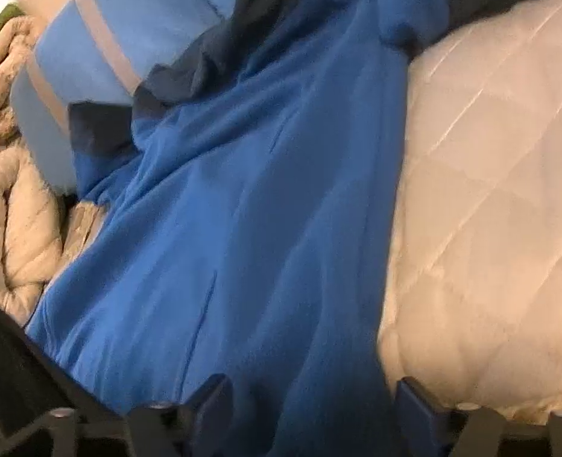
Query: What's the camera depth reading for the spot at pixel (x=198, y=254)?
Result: approx. 301mm
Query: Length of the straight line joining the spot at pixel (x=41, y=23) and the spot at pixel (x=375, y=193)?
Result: approx. 1298mm
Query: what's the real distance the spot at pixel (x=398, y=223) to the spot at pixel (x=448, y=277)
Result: approx. 39mm
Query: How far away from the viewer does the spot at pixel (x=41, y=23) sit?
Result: approx. 1079mm
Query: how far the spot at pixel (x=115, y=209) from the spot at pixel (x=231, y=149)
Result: approx. 264mm
